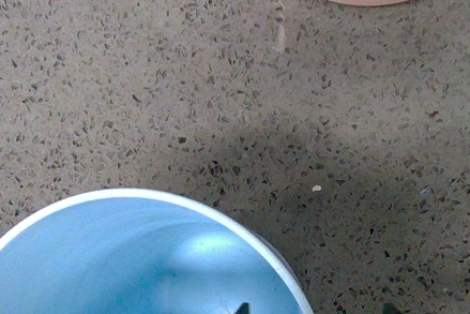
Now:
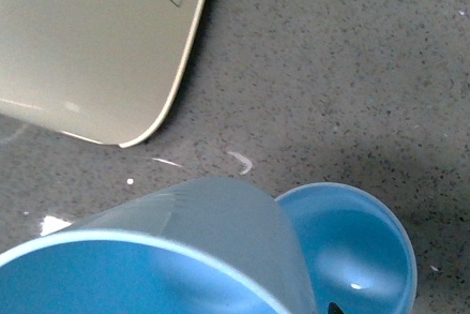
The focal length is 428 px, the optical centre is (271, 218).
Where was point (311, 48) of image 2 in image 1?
out of view
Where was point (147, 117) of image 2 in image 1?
out of view
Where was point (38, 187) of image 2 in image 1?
out of view
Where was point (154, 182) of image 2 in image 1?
out of view
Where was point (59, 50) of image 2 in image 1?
out of view
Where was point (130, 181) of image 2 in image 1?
out of view
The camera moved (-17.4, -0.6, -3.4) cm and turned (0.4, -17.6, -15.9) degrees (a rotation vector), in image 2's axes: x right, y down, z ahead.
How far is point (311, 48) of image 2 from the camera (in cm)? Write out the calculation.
In image 1: out of view, so can't triangulate
Depth ≈ 27.9 cm
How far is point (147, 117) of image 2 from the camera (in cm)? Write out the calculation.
In image 1: out of view, so can't triangulate
Depth ≈ 29.5 cm
